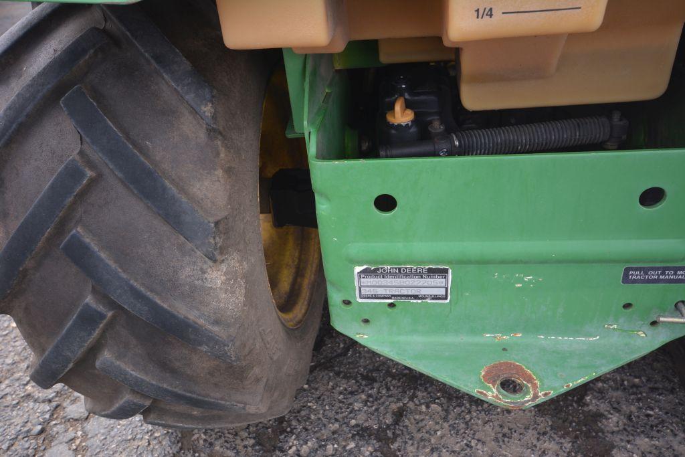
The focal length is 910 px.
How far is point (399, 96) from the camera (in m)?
0.90
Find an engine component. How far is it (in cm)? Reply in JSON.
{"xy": [518, 138], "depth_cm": 86.5}
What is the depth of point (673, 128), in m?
0.89
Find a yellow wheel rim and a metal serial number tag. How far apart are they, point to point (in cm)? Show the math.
Yellow wheel rim: at (285, 240), depth ≈ 105.9 cm
Metal serial number tag: at (403, 284), depth ≈ 85.9 cm
Gap in the image plane ≈ 12.8 cm
Depth gap = 105.9 − 85.9 = 20.0 cm
Total distance = √(gap in the image plane² + depth gap²) = √(12.8² + 20.0²) = 23.7 cm
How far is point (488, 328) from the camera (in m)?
0.89
